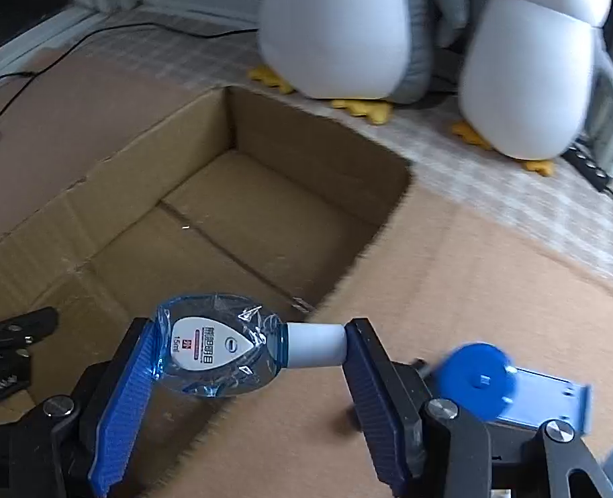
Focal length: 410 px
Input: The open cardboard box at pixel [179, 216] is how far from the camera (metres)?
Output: roughly 0.292 meters
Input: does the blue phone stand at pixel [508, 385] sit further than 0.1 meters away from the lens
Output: yes
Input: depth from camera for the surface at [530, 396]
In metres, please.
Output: roughly 0.221 meters
